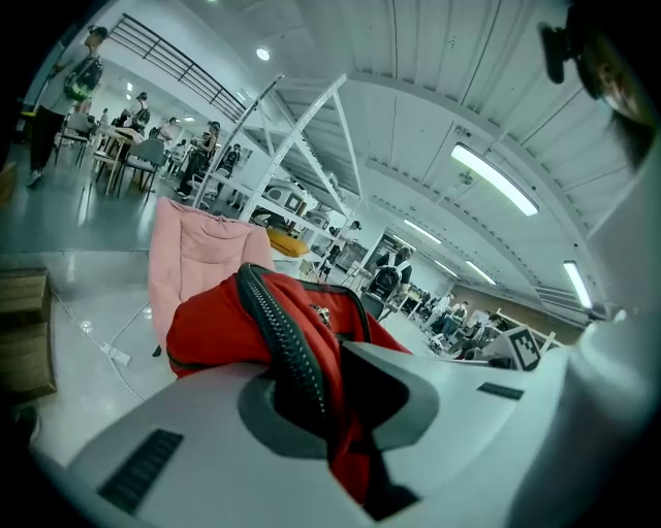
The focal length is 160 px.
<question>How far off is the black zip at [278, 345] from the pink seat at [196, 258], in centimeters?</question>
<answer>77.5 centimeters</answer>
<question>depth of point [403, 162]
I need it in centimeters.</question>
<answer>That's 237.7 centimeters.</answer>
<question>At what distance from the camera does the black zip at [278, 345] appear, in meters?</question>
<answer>Around 0.074 meters.</answer>
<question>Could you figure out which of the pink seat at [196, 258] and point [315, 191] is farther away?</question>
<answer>I'd go with point [315, 191].</answer>
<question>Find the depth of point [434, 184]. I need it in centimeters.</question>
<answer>237.9 centimeters, roughly.</answer>
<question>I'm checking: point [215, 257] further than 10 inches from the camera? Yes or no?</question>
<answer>yes</answer>
